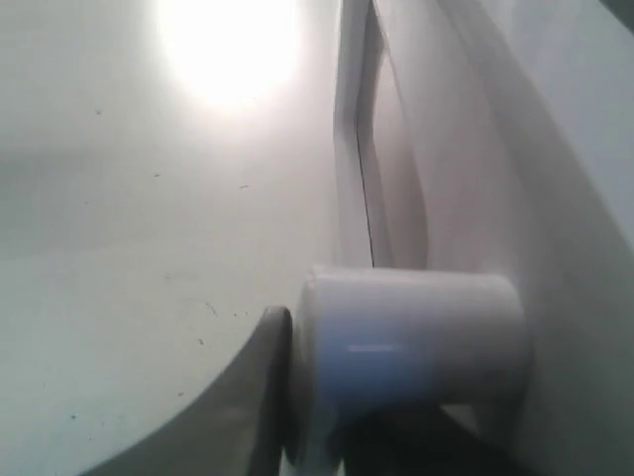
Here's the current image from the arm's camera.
lens-to-surface at [240, 148] distance: 45 cm
distance camera to the surface at [174, 143]: 45 cm
3D dist the surface at [240, 148] to the surface at [174, 143]: 6 cm
nearer the camera, the surface at [91, 452] or the surface at [176, 190]: The surface at [91, 452]
depth of the surface at [219, 410]: 7 cm
the surface at [191, 356] observed depth: 30 cm
the surface at [188, 207] distance from viewpoint: 39 cm
